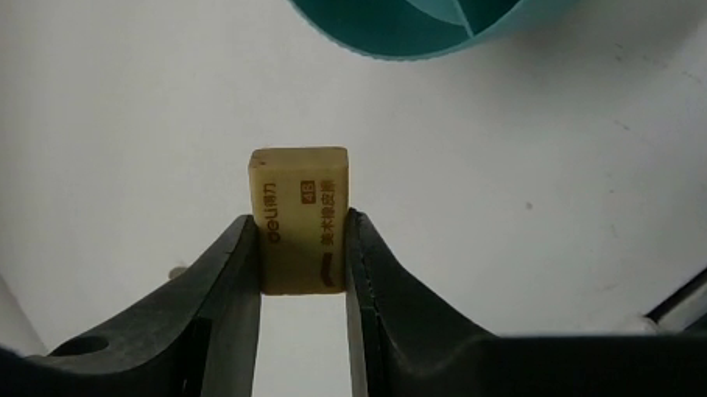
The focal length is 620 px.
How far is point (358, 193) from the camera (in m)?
0.398
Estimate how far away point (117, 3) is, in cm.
52.6
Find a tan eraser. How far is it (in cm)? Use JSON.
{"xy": [298, 182], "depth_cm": 13.6}
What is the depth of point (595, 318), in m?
0.311
